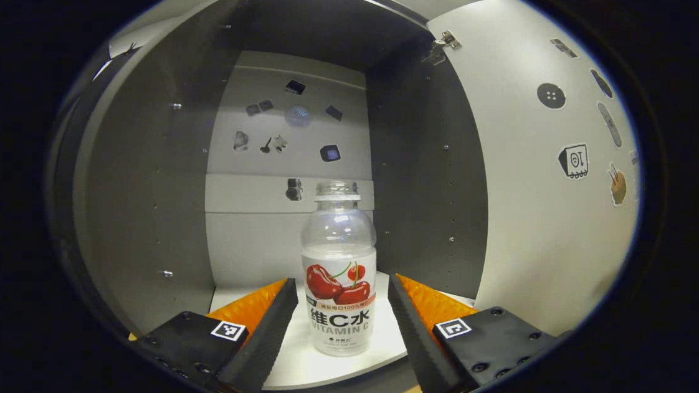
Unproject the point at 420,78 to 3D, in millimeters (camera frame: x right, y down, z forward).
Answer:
(142, -262, 313)

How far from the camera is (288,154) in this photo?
38.1 centimetres

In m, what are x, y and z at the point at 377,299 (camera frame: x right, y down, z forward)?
(0.048, 0.200, 0.301)

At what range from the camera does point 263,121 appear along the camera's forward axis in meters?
0.360

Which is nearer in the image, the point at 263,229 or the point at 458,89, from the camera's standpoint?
the point at 458,89

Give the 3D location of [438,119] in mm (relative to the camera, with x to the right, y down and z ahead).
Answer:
(151, -145, 294)

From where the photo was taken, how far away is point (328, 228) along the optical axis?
152mm

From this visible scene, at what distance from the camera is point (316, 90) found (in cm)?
41.9

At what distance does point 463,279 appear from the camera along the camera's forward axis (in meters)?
0.246

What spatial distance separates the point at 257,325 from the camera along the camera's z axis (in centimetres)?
7.6

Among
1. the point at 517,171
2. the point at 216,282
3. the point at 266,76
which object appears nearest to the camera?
the point at 517,171

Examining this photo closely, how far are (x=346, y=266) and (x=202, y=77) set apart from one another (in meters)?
0.304

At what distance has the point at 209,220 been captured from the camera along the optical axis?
0.298 meters

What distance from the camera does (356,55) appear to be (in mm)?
399

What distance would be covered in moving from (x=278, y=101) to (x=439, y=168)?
36.1 cm

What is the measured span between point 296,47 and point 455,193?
0.508m

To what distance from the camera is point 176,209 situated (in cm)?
16.4

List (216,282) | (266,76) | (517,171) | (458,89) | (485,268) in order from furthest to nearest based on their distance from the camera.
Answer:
(266,76)
(216,282)
(458,89)
(485,268)
(517,171)

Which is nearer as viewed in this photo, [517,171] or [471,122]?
[517,171]

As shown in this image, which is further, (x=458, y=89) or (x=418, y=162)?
(x=418, y=162)

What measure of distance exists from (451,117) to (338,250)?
0.926ft

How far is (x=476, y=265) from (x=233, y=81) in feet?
1.974

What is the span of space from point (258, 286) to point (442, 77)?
56.2 centimetres
